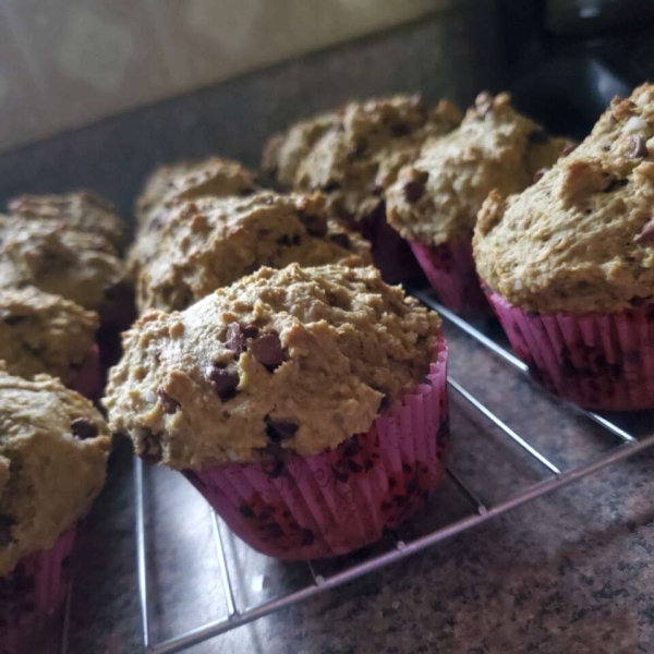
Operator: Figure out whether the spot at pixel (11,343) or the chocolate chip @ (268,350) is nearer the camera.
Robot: the chocolate chip @ (268,350)
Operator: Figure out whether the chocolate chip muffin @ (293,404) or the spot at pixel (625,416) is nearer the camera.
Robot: the chocolate chip muffin @ (293,404)
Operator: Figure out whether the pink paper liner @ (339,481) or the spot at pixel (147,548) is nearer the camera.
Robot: the pink paper liner @ (339,481)
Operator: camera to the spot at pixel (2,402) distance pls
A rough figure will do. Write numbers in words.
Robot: twenty-six centimetres
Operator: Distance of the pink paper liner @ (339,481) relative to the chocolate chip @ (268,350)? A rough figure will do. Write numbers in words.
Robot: three centimetres
